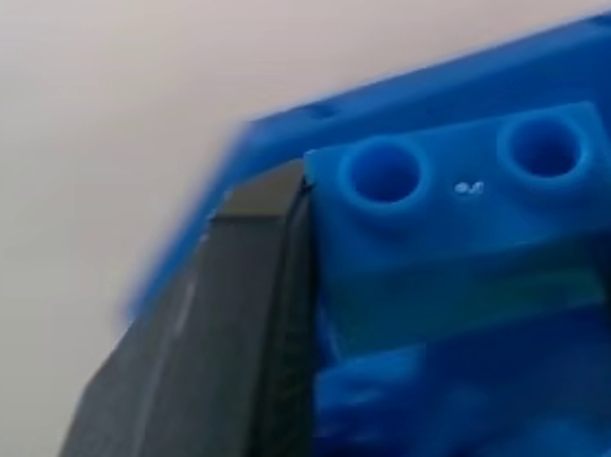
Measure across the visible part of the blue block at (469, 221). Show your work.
Actual size ~ 2.2 cm
Opposite edges: (454, 126), (486, 323)
Size in the image = sqrt((486 - 454)**2 + (323 - 126)**2) = 200 px
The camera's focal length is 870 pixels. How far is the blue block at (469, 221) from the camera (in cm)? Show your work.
Distance from the camera = focal length * actual size / size in the image = 870 * 2.2 / 200 = 9.6 cm
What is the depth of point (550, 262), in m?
0.089
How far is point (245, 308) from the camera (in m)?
0.067
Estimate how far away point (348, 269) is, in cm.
8.6
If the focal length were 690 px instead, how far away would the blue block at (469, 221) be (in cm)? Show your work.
Distance from the camera = focal length * actual size / size in the image = 690 * 2.2 / 200 = 7.6 cm
